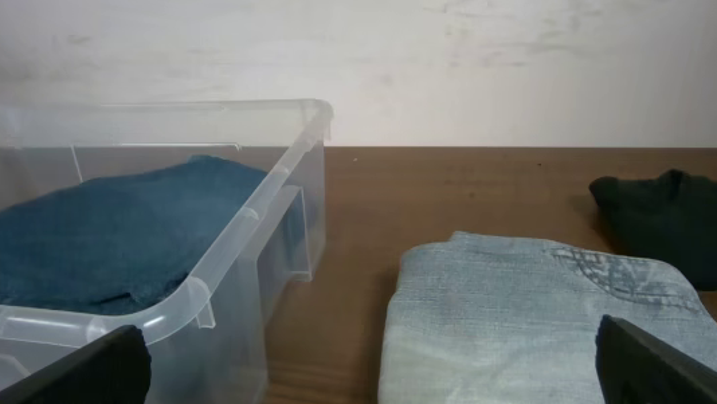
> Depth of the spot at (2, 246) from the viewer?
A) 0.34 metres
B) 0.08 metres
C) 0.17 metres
A
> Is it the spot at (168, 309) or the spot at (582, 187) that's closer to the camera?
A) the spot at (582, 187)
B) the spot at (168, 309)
B
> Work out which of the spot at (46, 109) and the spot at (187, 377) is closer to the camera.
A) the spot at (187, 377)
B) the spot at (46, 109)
A
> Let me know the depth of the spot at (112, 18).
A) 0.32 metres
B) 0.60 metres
B
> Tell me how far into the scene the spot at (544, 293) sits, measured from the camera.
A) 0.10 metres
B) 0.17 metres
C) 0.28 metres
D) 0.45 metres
C
